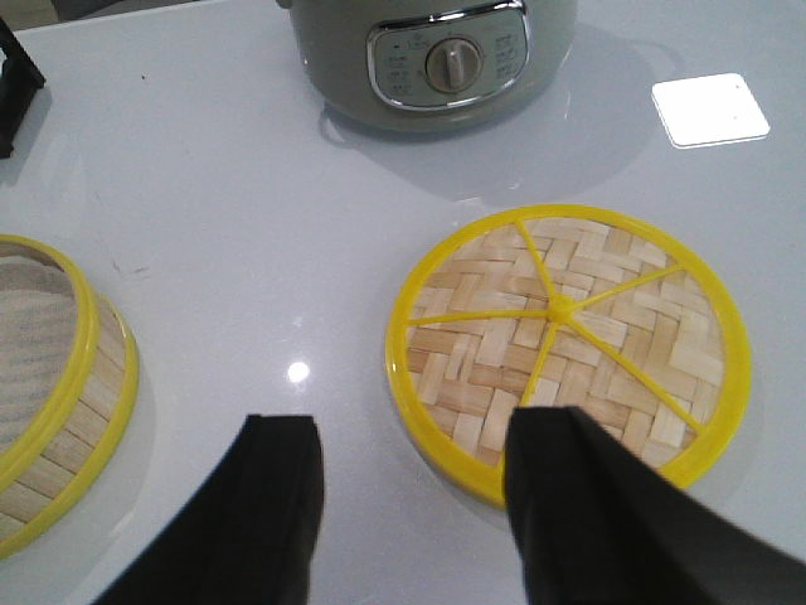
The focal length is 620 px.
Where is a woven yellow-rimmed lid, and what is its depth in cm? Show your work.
Position in the image: (544, 305)
Endpoints: (387, 369), (745, 332)
Span in pixels = √((745 − 387)² + (369 − 332)²) = 360 px
Actual span ≈ 21.9 cm
Depth = focal length × actual span / span in pixels = 620 × 21.9 / 360 = 37.7 cm
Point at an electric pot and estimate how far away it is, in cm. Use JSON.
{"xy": [426, 66], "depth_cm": 45.6}
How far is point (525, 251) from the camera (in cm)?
42.1
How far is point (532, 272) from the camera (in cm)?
40.4
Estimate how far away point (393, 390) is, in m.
0.39
